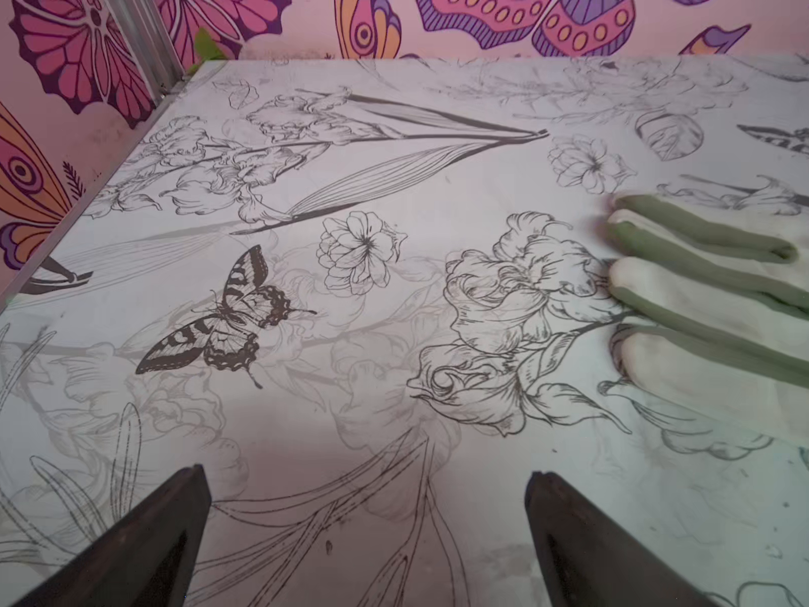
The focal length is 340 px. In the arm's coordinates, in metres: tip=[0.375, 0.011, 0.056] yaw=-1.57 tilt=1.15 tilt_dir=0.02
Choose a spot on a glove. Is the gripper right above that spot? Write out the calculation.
Glove: at (751, 287)
Where the gripper would land: (375, 517)
Error right in the image ≈ 0.183 m
Error up in the image ≈ 0.086 m
Image right, in the arm's axes = (cos(yaw), sin(yaw)) = (cos(-1.57), sin(-1.57)) = (0.001, -1.000)
Image up, in the arm's axes = (-sin(yaw), cos(yaw)) = (1.000, 0.001)
Move = error right · image right + error up · image up = 0.183 · (0.001, -1.000) + 0.086 · (1.000, 0.001) = (0.086, -0.183) m
Goal = tip + move = (0.375, 0.011) + (0.086, -0.183) = (0.461, -0.172) m
Length of the move = √(0.086² + (-0.183)²) = 0.202 m
Lined up (within 0.02 m)? 0.202 ≥ 0.02, so no
